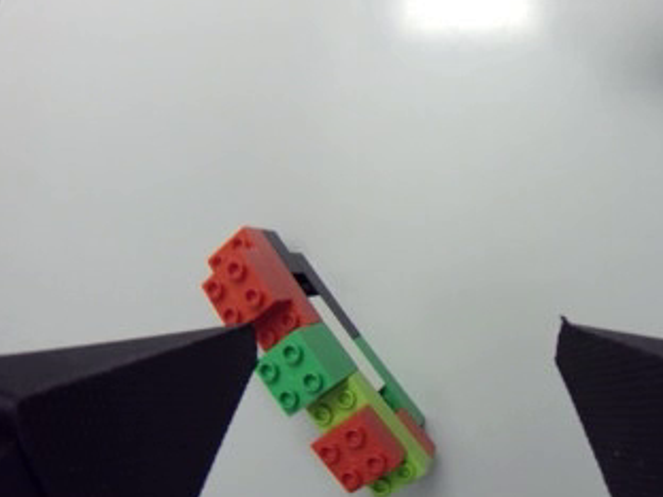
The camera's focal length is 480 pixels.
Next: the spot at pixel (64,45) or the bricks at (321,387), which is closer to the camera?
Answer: the bricks at (321,387)
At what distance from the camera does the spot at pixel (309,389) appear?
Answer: 8.5 inches
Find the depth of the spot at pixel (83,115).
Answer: 15.0 inches
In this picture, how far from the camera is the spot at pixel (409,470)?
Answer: 8.6 inches
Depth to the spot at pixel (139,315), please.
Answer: 13.7 inches
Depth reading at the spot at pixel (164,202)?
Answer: 13.5 inches
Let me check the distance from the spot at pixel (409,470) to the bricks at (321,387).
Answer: 2.4 inches
